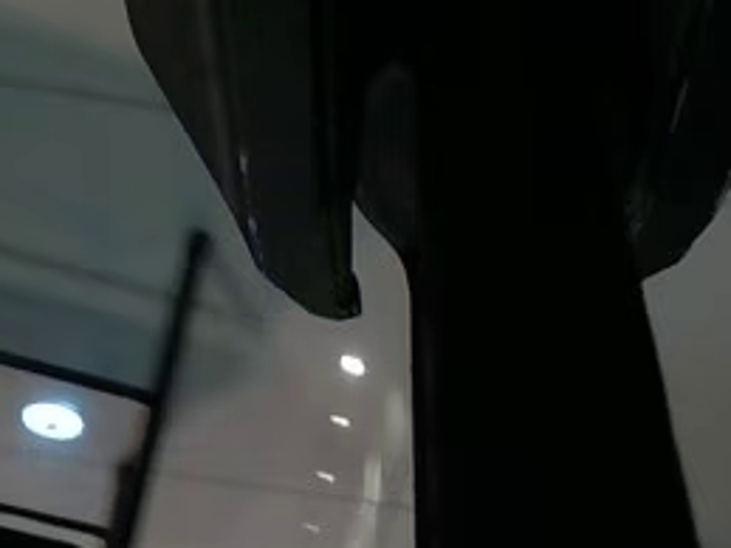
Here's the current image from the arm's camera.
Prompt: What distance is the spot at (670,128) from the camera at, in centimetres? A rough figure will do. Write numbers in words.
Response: eight centimetres

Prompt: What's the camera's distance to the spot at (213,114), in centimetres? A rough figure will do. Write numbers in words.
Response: eight centimetres

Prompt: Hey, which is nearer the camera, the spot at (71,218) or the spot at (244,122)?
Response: the spot at (244,122)

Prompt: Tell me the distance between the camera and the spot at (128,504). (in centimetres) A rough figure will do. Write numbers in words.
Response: eighty-four centimetres

